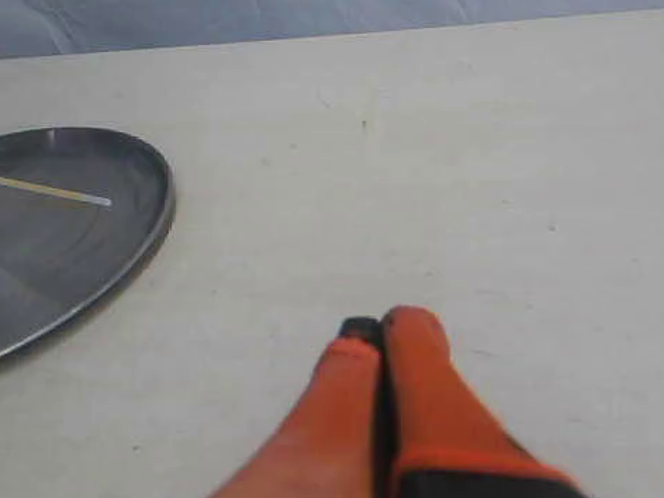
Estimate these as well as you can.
Please report the left/right offset of the plate at pixel 26,267 from the gripper.
A. 21.6cm right B. 21.6cm left
=> B
fingertips to the plate at pixel 26,267, forward component along the gripper's axis only?
A. 241.1cm B. 28.9cm C. 119.0cm D. 58.7cm
=> B
